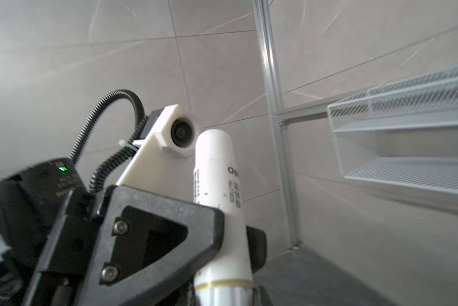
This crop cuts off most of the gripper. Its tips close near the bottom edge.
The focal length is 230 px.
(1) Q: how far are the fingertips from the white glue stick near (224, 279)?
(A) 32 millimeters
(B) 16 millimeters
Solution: (B) 16 millimeters
